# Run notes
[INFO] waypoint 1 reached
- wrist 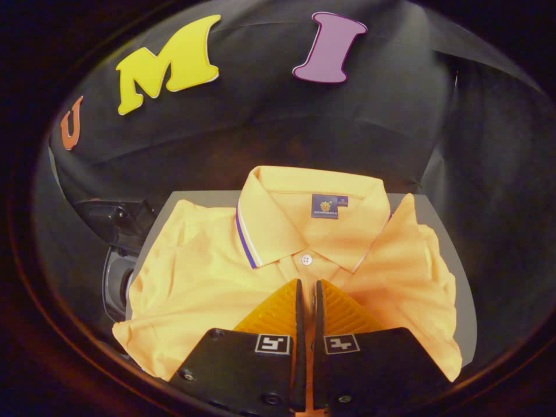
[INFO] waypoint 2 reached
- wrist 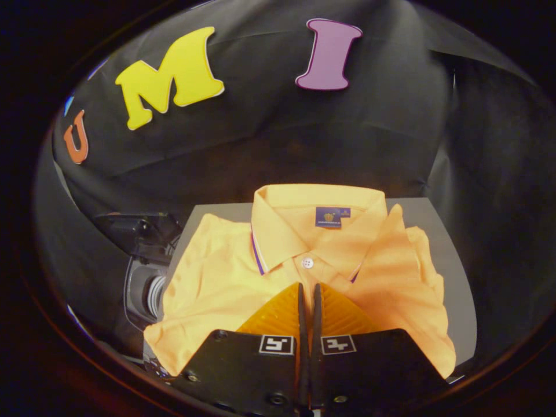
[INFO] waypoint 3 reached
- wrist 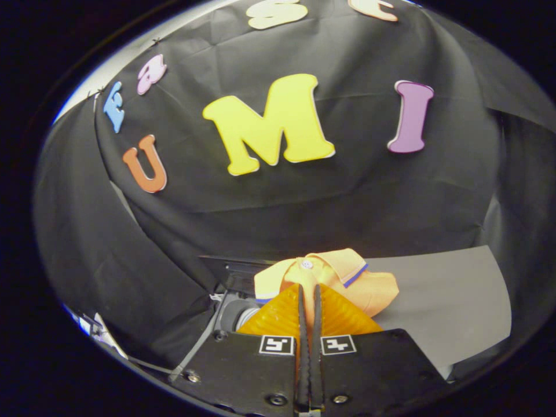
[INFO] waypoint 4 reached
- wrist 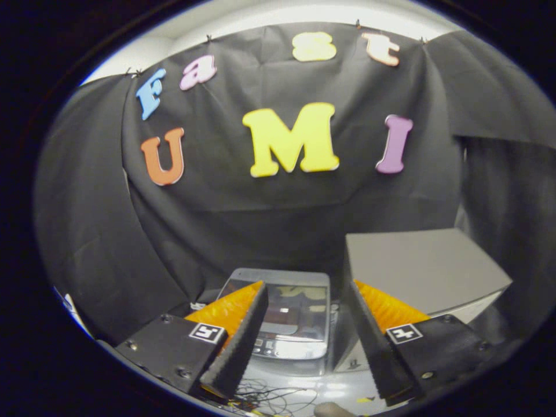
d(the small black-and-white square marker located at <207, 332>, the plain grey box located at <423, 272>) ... 15 in
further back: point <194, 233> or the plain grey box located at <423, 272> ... point <194, 233>
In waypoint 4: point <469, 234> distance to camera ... 19 in
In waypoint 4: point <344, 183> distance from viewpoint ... 29 in
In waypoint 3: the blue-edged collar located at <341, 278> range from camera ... 6 in
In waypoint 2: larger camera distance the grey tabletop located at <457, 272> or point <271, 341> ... the grey tabletop located at <457, 272>
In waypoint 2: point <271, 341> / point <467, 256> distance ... 22 in
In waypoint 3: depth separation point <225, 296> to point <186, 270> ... 21 in
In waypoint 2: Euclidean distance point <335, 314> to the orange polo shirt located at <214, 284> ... 5 in
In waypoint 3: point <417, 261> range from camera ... 11 in
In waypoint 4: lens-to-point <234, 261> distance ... 40 in
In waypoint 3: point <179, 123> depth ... 22 in
